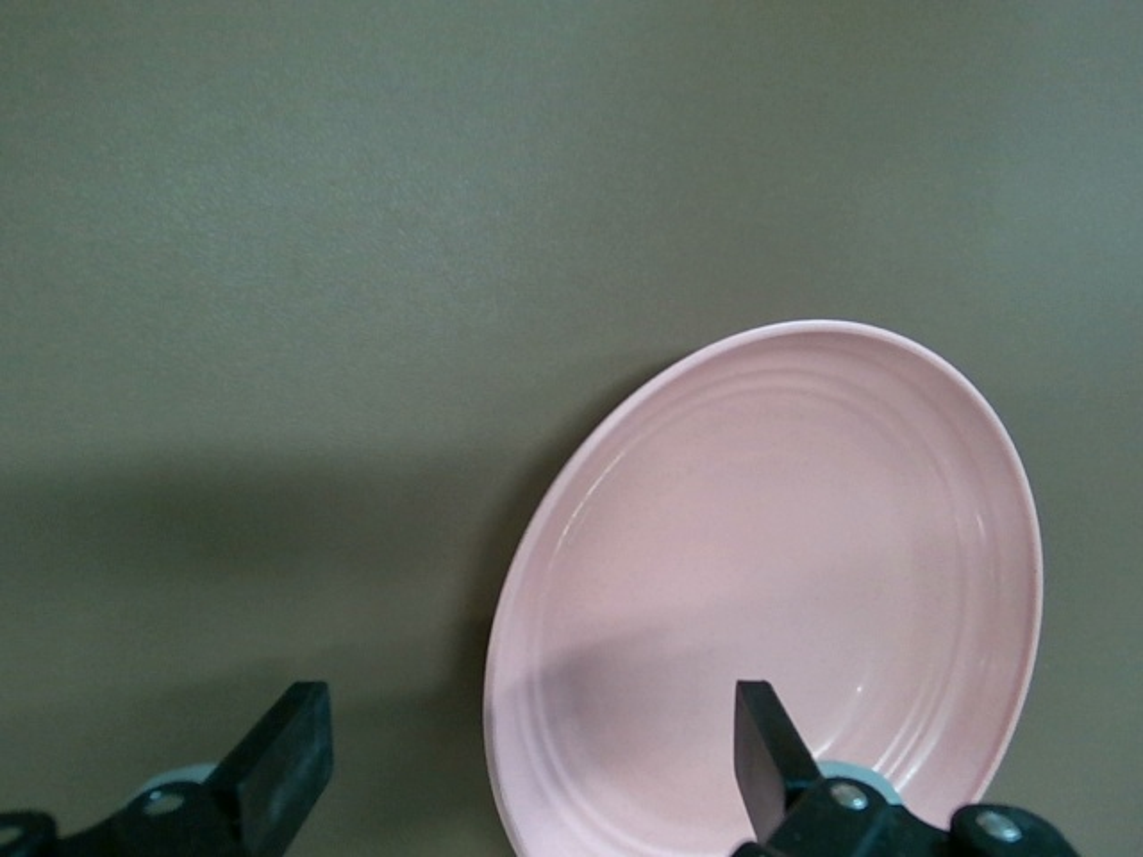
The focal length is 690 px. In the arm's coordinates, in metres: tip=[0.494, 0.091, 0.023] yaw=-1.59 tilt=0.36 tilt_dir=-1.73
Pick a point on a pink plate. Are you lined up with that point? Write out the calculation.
Pink plate: pixel (804, 516)
Spot straight below the gripper: (515, 668)
Gap right in the image ≈ 0.104 m
Gap up in the image ≈ 0.025 m
Image right, in the arm's axes = (cos(yaw), sin(yaw)) = (cos(-1.59), sin(-1.59)) = (-0.019, -1.000)
Image up, in the arm's axes = (-sin(yaw), cos(yaw)) = (1.000, -0.019)
Move = gap right · image right + gap up · image up = 0.104 · (-0.019, -1.000) + 0.025 · (1.000, -0.019) = (0.023, -0.104) m
Goal = tip + move = (0.494, 0.091) + (0.023, -0.104) = (0.517, -0.013) m
Distance to move = √(0.023² + (-0.104)²) = 0.107 m
Lined up (within 0.02 m)? 0.107 ≥ 0.02, so no
